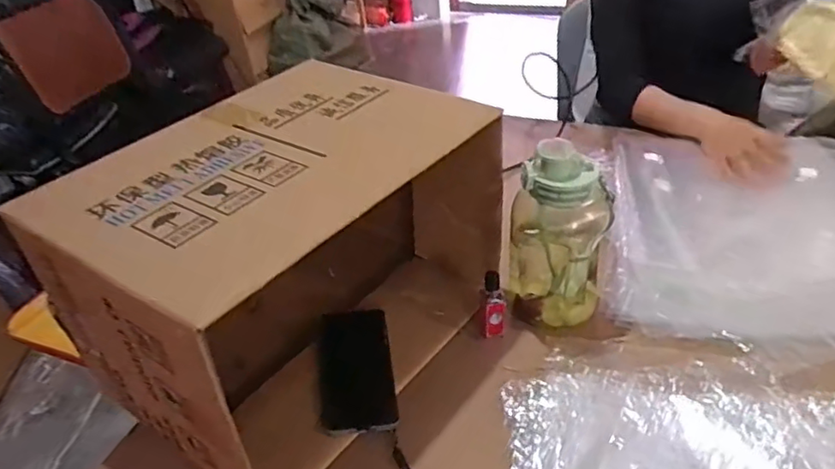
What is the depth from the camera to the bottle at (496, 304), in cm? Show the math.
Edge pixels: (495, 270), (494, 337)
Actual size across the line of sight ≈ 7.7 cm
Apparent size = √((495 − 494)² + (337 − 270)²) = 67 px
Focal length ≈ 610 px
Distance = focal length × actual size / apparent size = 610 × 7.7 / 67 = 70.1 cm
